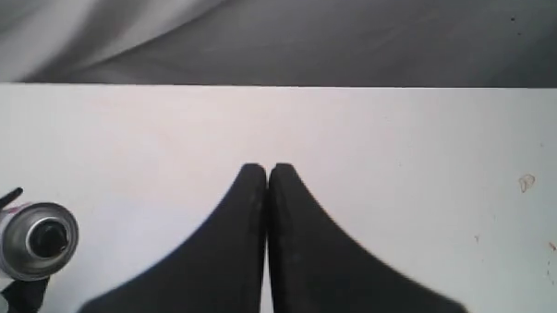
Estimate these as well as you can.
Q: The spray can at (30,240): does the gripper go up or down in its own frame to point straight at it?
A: down
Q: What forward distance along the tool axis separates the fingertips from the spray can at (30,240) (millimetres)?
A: 189 mm
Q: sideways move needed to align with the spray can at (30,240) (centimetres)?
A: 17.4 cm to the left
